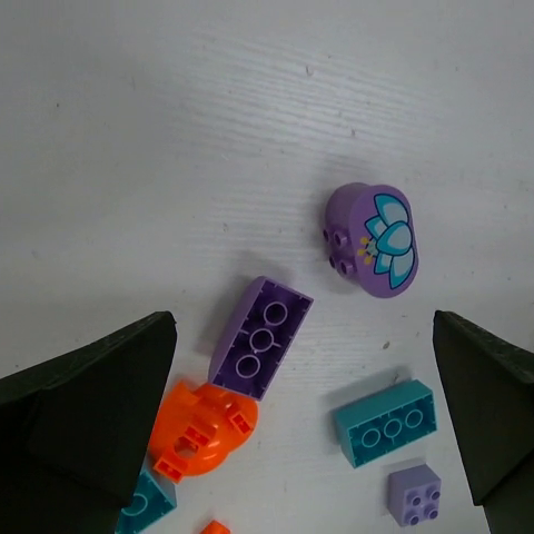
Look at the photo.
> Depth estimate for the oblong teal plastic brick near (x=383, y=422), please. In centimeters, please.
27.7 cm
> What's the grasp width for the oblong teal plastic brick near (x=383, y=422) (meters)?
0.038 m
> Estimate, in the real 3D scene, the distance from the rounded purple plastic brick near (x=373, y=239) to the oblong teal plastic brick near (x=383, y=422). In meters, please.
0.122 m
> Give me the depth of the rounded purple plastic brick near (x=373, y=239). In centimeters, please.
23.2 cm
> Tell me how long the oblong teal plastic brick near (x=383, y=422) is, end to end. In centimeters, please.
6.7 cm
